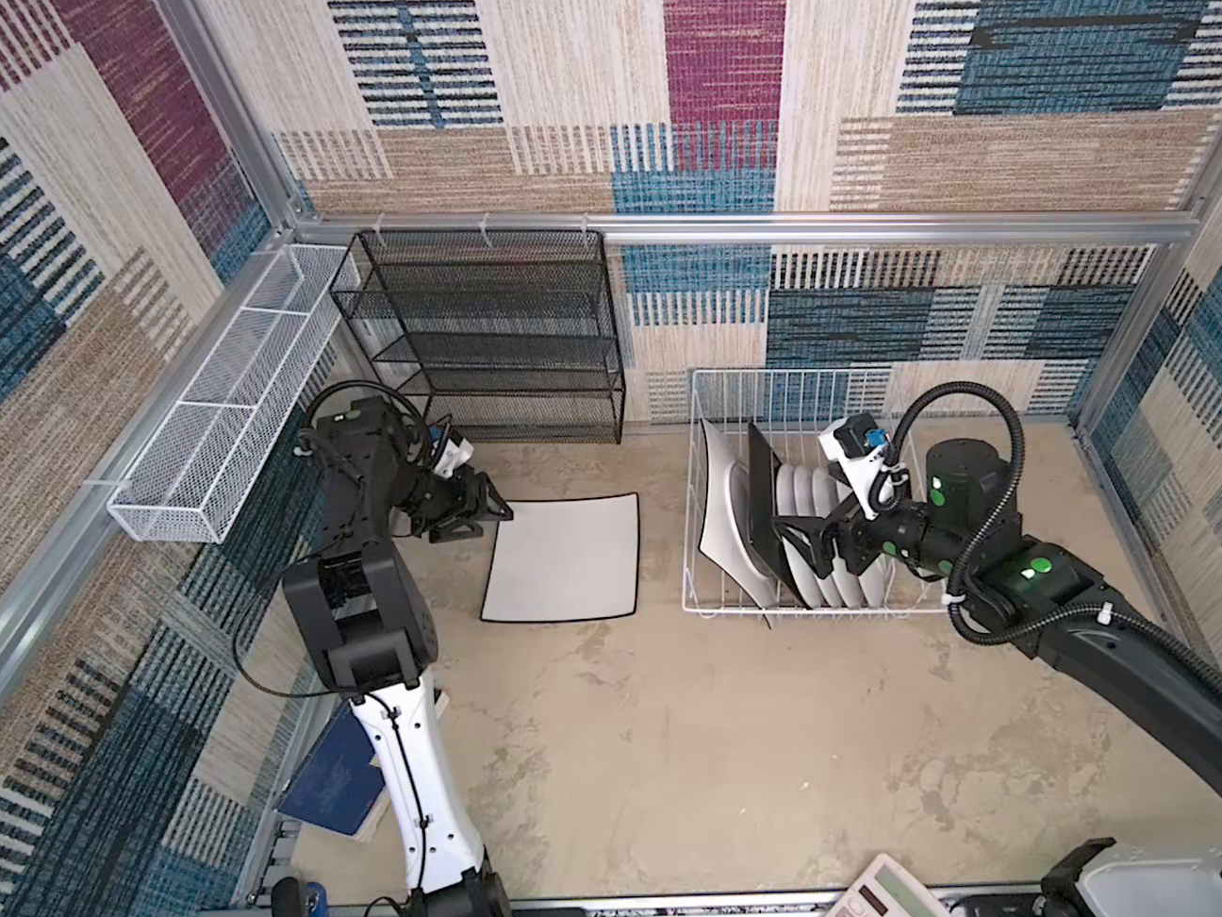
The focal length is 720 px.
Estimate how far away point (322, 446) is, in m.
0.726
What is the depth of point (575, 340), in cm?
113.1
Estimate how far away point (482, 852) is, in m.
0.694
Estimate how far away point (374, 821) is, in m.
0.822
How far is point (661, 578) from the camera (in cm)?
104.9
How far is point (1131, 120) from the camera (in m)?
0.874
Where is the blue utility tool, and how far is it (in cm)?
(300, 910), 74.4 cm
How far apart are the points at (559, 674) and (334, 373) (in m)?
0.569
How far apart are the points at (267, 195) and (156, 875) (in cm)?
78.0
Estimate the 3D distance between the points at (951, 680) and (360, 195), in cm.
99.9
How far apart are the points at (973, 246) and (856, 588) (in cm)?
52.7
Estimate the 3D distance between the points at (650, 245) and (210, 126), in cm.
52.7
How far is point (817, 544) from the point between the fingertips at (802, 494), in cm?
10.4
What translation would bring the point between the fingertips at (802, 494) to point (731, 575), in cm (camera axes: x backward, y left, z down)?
-9.6, 7.4, 9.5
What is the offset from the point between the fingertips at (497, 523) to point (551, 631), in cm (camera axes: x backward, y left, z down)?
-0.3, -7.3, 15.0
